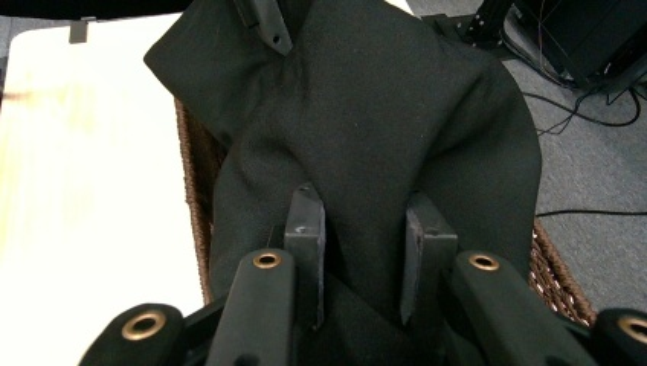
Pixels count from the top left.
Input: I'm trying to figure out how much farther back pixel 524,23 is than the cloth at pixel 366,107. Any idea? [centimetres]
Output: 145.3 centimetres
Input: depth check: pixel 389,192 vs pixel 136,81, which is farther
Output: pixel 136,81
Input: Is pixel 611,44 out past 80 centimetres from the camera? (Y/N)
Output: Y
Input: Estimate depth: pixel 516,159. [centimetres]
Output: 10.2 centimetres
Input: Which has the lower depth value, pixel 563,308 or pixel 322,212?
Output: pixel 322,212
